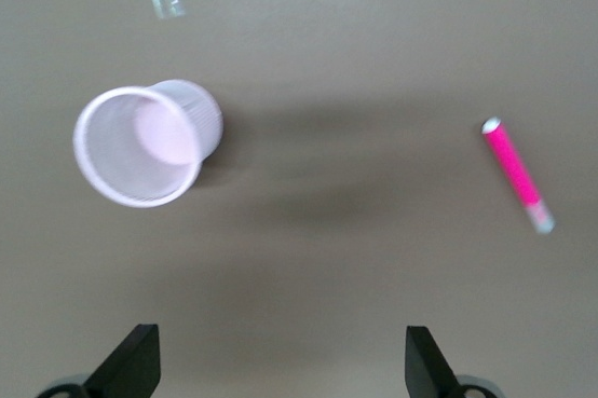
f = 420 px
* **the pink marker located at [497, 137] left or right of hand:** right
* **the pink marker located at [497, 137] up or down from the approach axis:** up
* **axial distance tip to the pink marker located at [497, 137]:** 0.236 m
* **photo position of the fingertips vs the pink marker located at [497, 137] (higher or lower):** lower
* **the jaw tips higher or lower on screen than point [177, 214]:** lower
